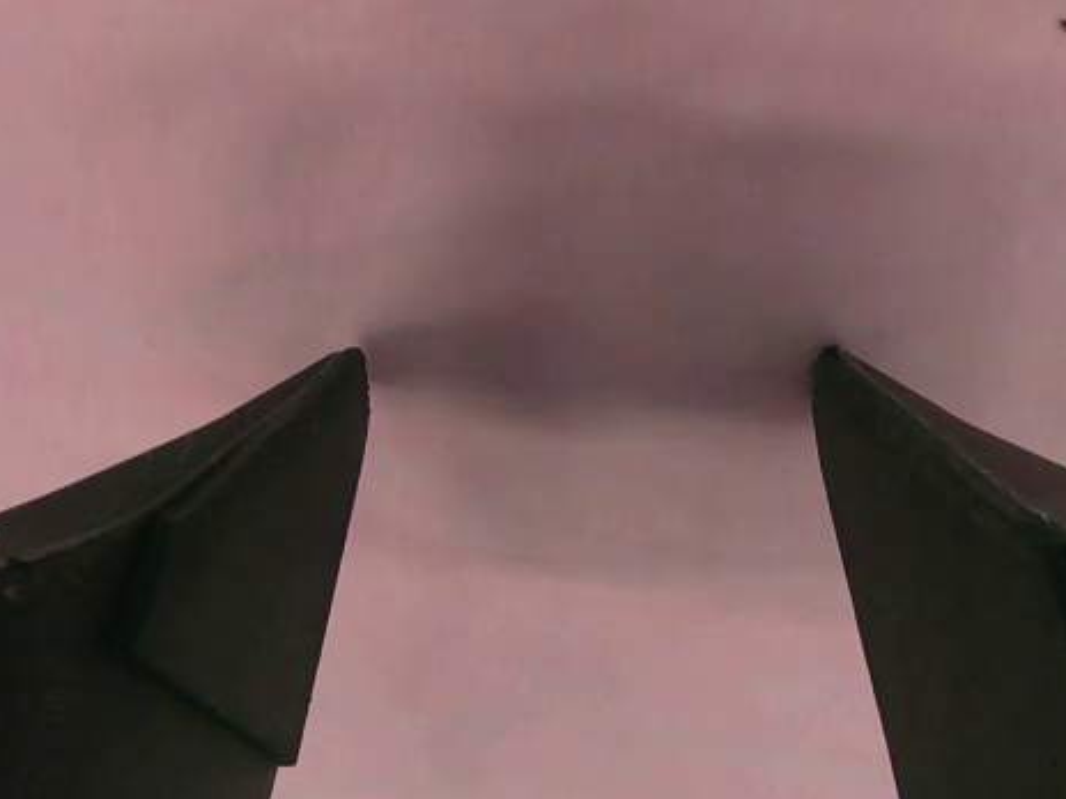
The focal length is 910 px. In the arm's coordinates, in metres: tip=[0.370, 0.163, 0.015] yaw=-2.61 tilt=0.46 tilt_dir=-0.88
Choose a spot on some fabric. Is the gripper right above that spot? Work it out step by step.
Fabric: pixel (586, 63)
Where the gripper would land: (591, 360)
Error right in the image ≈ -0.001 m
Error up in the image ≈ 0.050 m
Image right, in the arm's axes = (cos(yaw), sin(yaw)) = (cos(-2.61), sin(-2.61)) = (-0.862, -0.507)
Image up, in the arm's axes = (-sin(yaw), cos(yaw)) = (0.507, -0.862)
Move = error right · image right + error up · image up = -0.001 · (-0.862, -0.507) + 0.050 · (0.507, -0.862) = (0.026, -0.043) m
Goal = tip + move = (0.370, 0.163) + (0.026, -0.043) = (0.396, 0.120) m
Distance to move = √(0.026² + (-0.043)²) = 0.050 m
Lined up (within 0.02 m)? 0.050 ≥ 0.02, so no
